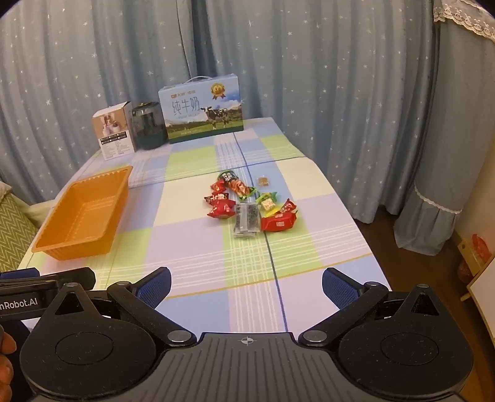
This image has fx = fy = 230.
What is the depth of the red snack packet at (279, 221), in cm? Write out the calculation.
Physical size ≈ 6.3 cm
Endpoints: (260, 225), (296, 219)
Size in the image = √((296 − 260)² + (225 − 219)²) = 36 px
Distance from the camera = focal length × physical size / size in the image = 230 × 6.3 / 36 = 40.2 cm
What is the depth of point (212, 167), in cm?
62.0
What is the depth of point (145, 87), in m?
0.877
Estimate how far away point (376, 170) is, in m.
1.179
